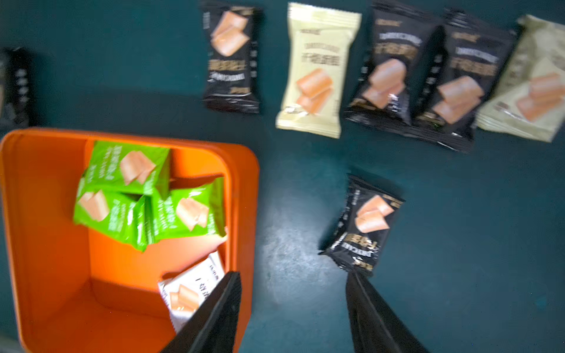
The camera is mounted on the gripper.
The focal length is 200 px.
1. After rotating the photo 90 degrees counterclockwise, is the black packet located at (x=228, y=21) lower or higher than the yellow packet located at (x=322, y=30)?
lower
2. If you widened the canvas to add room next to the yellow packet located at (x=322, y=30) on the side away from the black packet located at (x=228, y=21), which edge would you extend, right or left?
right
